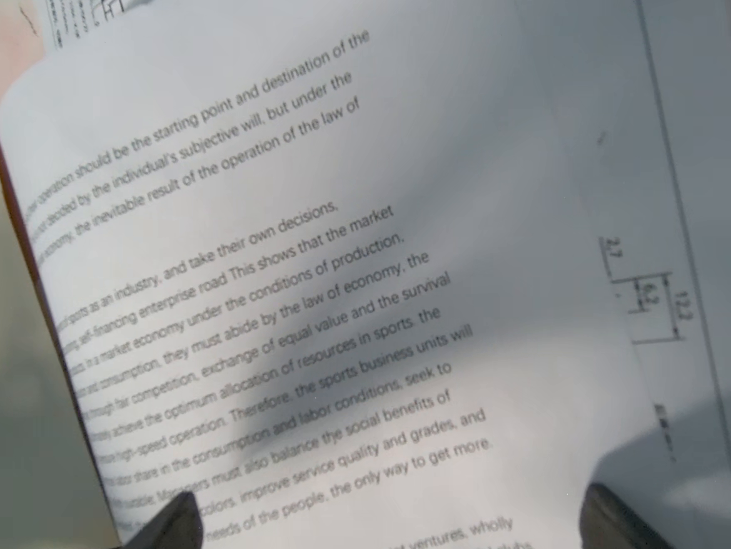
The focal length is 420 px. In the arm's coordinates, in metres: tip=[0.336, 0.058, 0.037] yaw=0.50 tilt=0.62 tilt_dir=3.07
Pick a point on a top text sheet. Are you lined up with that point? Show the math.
Top text sheet: pixel (358, 266)
Going straight down, the gripper lands at: (423, 452)
Error right in the picture: about -0.018 m
Error up in the picture: about 0.046 m
Picture right, in the arm's axes = (cos(yaw), sin(yaw)) = (cos(0.50), sin(0.50)) = (0.878, 0.479)
Picture up, in the arm's axes = (-sin(yaw), cos(yaw)) = (-0.479, 0.878)
Move = error right * picture right + error up * picture up = -0.018 * (0.878, 0.479) + 0.046 * (-0.479, 0.878) = (-0.038, 0.032) m
Target = tip + move = (0.336, 0.058) + (-0.038, 0.032) = (0.298, 0.090) m
Length of the move = sqrt((-0.038)^2 + 0.032^2) = 0.050 m
Lined up (within 0.02 m)? 0.050 >= 0.02, so no
